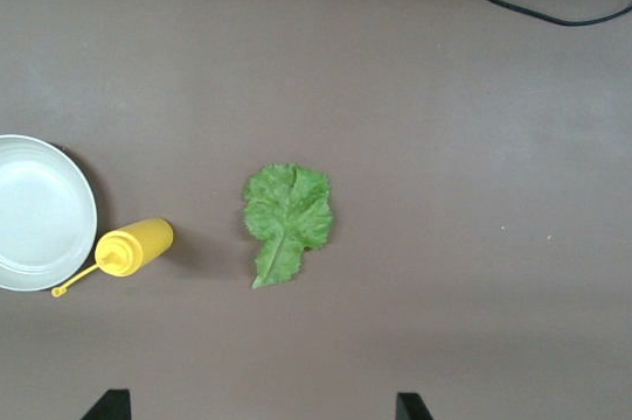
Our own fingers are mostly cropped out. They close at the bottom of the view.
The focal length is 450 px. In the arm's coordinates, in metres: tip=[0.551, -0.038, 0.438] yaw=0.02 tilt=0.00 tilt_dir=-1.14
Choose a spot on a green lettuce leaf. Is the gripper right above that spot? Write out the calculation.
Green lettuce leaf: at (287, 212)
Going straight down, the gripper lands at: (285, 247)
Offset right in the picture ~ 0.004 m
Offset up in the picture ~ 0.044 m
Picture right, in the arm's axes = (cos(yaw), sin(yaw)) = (cos(0.02), sin(0.02)) = (1.000, 0.020)
Picture up, in the arm's axes = (-sin(yaw), cos(yaw)) = (-0.020, 1.000)
Move = offset right * picture right + offset up * picture up = 0.004 * (1.000, 0.020) + 0.044 * (-0.020, 1.000) = (0.003, 0.044) m
Target = tip + move = (0.551, -0.038) + (0.003, 0.044) = (0.554, 0.006) m
Length of the move = sqrt(0.003**2 + 0.044**2) = 0.044 m
Lined up (within 0.02 m)? 0.044 >= 0.02, so no
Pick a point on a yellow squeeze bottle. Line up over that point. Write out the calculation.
Yellow squeeze bottle: at (129, 247)
Going straight down, the gripper lands at: (285, 247)
Offset right in the picture ~ -0.153 m
Offset up in the picture ~ 0.019 m
Picture right, in the arm's axes = (cos(yaw), sin(yaw)) = (cos(0.02), sin(0.02)) = (1.000, 0.020)
Picture up, in the arm's axes = (-sin(yaw), cos(yaw)) = (-0.020, 1.000)
Move = offset right * picture right + offset up * picture up = -0.153 * (1.000, 0.020) + 0.019 * (-0.020, 1.000) = (-0.153, 0.016) m
Target = tip + move = (0.551, -0.038) + (-0.153, 0.016) = (0.398, -0.022) m
Length of the move = sqrt((-0.153)**2 + 0.016**2) = 0.154 m
Lined up to begin with (within 0.02 m)? 0.154 >= 0.02, so no
